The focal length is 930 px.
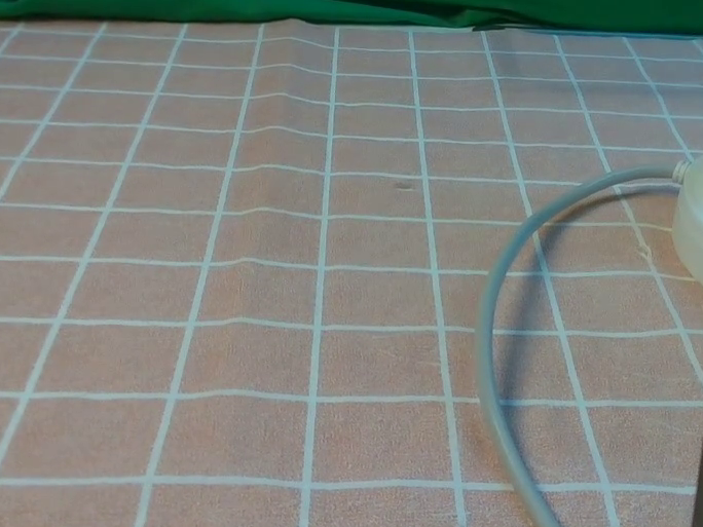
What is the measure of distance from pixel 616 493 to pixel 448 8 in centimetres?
40.8

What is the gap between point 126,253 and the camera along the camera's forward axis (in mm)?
398

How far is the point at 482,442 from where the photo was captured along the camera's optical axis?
311mm

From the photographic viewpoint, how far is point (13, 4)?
596 mm

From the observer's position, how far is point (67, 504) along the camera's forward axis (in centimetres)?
29.0

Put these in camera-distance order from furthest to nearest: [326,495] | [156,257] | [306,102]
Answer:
[306,102] > [156,257] > [326,495]

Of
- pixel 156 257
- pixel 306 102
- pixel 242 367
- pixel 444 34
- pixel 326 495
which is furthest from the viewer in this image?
pixel 444 34

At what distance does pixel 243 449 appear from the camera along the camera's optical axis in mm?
308

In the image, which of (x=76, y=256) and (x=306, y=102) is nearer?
(x=76, y=256)

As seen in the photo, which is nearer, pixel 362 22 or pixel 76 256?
pixel 76 256

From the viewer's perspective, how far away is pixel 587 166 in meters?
0.47

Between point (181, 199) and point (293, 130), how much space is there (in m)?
0.08

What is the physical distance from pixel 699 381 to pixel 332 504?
0.15 metres

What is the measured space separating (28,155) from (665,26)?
16.19 inches

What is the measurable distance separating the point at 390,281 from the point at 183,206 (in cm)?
10.7

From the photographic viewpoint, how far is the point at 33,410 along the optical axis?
323 millimetres

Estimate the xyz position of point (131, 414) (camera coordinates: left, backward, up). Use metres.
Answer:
(0.074, -0.321, -0.051)

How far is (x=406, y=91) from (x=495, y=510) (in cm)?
30.5

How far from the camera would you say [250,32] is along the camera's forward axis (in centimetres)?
59.9

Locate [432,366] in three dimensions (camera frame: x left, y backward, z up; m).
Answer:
(-0.030, -0.341, -0.038)

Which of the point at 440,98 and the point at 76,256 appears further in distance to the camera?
the point at 440,98

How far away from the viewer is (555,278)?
1.268 feet

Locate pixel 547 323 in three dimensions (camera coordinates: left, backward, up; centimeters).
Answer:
(-7.7, -36.2, -2.4)
